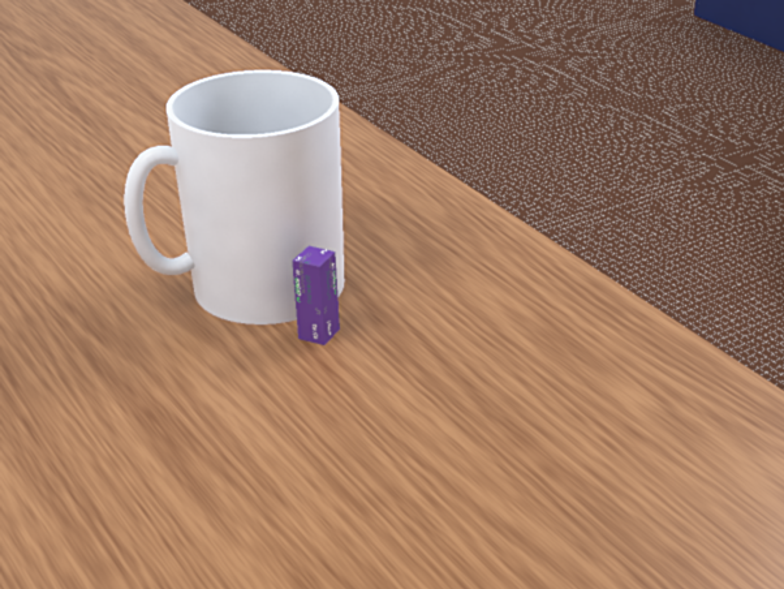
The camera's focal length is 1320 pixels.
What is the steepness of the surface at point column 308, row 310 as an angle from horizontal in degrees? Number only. 90
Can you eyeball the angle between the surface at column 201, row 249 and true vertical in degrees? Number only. 2
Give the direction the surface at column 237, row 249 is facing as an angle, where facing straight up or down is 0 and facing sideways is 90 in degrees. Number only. 89
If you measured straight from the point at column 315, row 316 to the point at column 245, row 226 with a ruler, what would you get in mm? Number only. 64
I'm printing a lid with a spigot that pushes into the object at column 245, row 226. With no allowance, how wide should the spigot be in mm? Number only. 91
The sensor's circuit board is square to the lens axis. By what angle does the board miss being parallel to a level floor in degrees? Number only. 59
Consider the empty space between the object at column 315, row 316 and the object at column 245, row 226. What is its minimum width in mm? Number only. 8
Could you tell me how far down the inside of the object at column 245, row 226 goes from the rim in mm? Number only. 118
